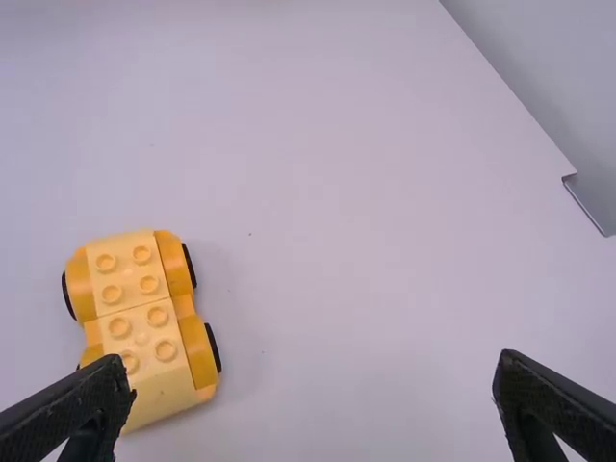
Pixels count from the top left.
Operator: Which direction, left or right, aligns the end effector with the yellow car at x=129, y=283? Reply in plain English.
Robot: Left!
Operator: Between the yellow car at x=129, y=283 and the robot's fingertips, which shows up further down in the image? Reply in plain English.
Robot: The robot's fingertips are further down in the image.
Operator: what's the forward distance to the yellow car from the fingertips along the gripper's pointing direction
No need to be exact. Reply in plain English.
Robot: Estimated 0.08 metres.
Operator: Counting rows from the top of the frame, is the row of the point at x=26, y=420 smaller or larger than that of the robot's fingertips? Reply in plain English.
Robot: The row number is larger for the point at x=26, y=420.
